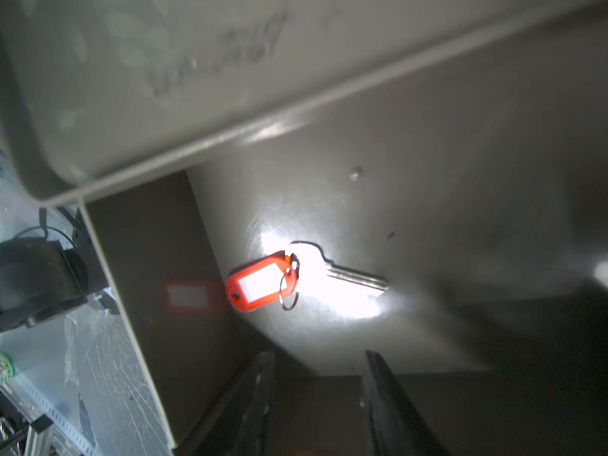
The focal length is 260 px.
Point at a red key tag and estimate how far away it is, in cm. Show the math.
Position in the image: (257, 285)
Edges: (255, 262), (273, 301)
Apparent size = sqrt((273 - 255)**2 + (301 - 262)**2) = 43 px
Physical size ~ 2.3 cm
Depth = focal length * physical size / apparent size = 260 * 2.3 / 43 = 13.9 cm
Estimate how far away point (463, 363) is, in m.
0.117
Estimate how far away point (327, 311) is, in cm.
13.3
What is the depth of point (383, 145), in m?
0.109
